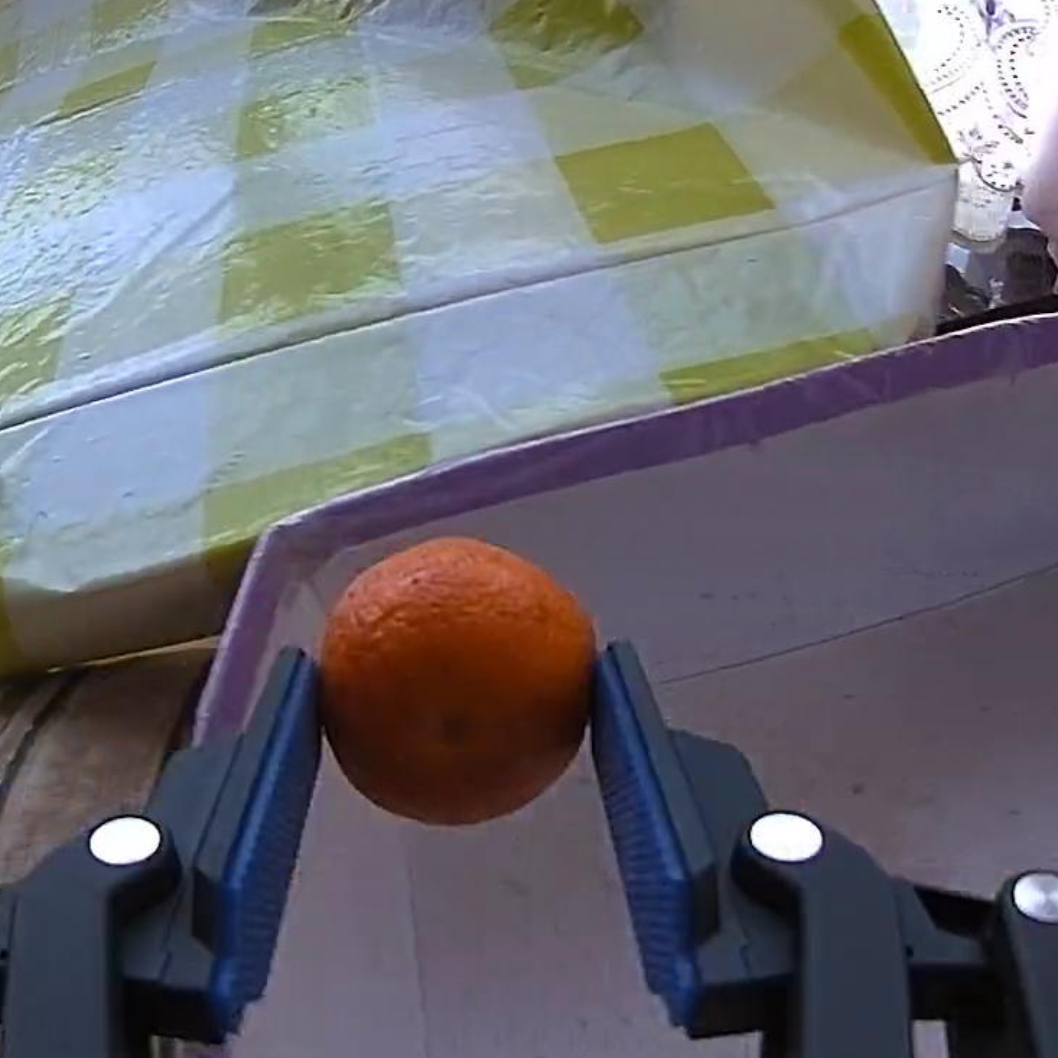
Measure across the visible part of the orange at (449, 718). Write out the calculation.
Physical span ≈ 4.0 cm
Edges: (437, 823), (471, 540)
Span in pixels = sqrt((471 - 437)^2 + (823 - 540)^2) = 285 px
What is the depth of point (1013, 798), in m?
0.217
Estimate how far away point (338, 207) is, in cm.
28.7
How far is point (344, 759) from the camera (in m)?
0.120
